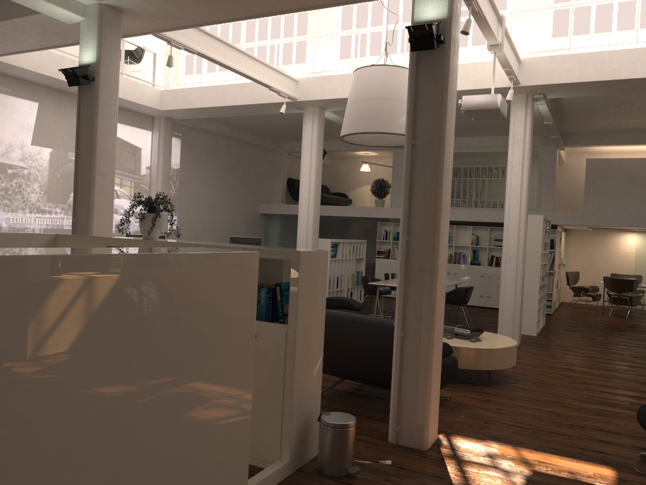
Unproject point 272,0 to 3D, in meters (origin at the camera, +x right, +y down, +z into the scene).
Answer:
(-0.64, -3.09, 7.16)

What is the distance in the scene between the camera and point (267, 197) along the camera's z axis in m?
20.9

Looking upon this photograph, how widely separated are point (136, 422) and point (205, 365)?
0.63 metres

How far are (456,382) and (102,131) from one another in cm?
611

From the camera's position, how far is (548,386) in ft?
26.8

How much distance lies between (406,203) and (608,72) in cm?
645

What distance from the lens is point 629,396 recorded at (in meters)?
7.86

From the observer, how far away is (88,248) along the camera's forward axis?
3325 mm

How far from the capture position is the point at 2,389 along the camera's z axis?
2425 millimetres

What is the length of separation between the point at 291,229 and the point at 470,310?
710cm

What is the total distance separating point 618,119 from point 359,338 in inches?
449

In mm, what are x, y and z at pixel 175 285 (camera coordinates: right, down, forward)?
(-888, 261, 3373)

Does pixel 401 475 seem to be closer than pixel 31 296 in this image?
No

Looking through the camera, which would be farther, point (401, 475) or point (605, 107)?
point (605, 107)

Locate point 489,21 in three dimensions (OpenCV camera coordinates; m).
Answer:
(2.35, -3.12, 7.89)

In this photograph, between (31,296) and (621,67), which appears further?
(621,67)

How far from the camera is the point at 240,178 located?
19.3 metres

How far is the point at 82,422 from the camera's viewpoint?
9.23 ft

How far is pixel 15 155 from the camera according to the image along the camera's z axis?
11931mm

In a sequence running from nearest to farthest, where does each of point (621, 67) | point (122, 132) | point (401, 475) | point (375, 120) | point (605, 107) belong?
point (401, 475)
point (375, 120)
point (621, 67)
point (605, 107)
point (122, 132)

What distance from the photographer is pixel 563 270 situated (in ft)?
64.2

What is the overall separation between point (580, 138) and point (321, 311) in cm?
1407

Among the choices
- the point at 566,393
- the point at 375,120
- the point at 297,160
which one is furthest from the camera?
the point at 297,160
